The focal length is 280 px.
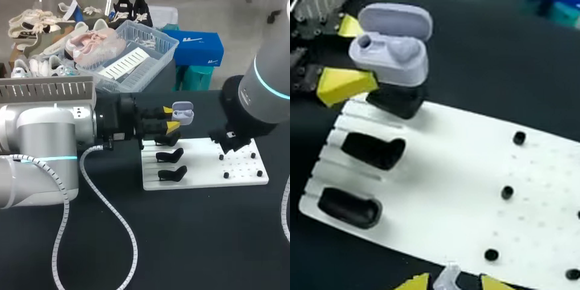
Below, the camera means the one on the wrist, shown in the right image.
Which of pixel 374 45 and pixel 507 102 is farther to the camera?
pixel 507 102

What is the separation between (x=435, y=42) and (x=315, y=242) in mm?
291

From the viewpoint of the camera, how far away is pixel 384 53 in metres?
0.163

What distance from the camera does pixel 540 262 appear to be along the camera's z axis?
0.732ft

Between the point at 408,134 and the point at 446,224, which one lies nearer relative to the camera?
the point at 446,224

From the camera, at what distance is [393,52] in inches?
6.22

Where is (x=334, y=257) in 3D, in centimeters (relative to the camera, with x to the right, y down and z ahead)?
(-10.1, 10.8, 24.7)

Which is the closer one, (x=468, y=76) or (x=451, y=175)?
(x=451, y=175)

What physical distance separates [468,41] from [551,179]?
0.219 m

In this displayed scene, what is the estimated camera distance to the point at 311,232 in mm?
259

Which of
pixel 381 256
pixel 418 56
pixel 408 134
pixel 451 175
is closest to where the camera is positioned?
pixel 418 56

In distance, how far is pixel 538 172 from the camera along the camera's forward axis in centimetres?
26.4

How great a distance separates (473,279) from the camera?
0.229m

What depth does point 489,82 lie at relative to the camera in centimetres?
33.1

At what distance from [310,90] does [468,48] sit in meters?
0.248

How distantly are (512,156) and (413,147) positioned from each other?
3.93 inches

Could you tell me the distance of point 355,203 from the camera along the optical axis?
9.33 inches

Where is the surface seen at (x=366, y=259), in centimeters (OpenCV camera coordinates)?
(-6.7, 10.7, 24.5)

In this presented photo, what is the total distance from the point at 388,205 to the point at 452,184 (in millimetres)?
64

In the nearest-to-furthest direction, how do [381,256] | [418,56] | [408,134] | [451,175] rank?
[418,56] → [381,256] → [451,175] → [408,134]

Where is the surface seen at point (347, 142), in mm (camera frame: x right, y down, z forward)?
(-86, -4, 266)

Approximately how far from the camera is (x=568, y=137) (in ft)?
0.952

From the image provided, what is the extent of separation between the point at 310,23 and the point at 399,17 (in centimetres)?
8.0
